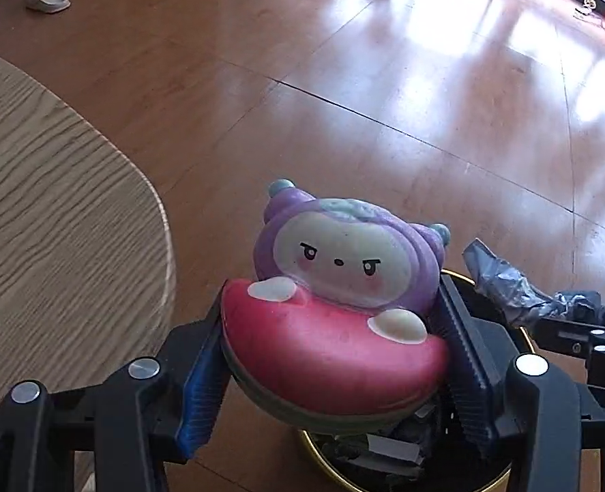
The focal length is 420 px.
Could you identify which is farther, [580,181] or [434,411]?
[580,181]

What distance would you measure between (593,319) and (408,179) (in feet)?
2.21

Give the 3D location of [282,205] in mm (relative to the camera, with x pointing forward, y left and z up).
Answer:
(119, 6, 11)

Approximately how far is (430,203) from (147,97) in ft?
2.24

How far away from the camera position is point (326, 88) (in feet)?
3.28

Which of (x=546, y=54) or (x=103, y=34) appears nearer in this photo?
(x=103, y=34)

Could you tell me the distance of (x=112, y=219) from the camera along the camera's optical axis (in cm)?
18.4

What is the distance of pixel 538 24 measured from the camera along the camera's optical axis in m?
1.60

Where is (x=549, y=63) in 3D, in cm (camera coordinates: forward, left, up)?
(134.5, -98.8, 70.4)

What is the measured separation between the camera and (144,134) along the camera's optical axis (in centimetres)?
82.8

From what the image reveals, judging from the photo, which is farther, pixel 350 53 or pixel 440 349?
pixel 350 53

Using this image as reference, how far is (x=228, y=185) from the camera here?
783 mm

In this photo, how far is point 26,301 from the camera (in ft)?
0.50

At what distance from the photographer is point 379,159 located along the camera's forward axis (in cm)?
87.8

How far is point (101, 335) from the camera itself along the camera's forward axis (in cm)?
15.3

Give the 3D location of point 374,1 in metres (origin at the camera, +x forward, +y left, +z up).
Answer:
(1.384, -0.266, 0.924)

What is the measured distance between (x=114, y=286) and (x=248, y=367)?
10.1 cm

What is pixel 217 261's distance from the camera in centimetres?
68.7

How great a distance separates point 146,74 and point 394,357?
105.6 centimetres

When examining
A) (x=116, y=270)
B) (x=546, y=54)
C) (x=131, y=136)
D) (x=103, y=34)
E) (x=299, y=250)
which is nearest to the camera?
(x=299, y=250)

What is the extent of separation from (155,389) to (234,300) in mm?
30

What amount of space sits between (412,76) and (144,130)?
2.454 ft

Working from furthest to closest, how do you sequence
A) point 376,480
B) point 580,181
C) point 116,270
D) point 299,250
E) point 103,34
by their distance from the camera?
point 103,34
point 580,181
point 376,480
point 116,270
point 299,250
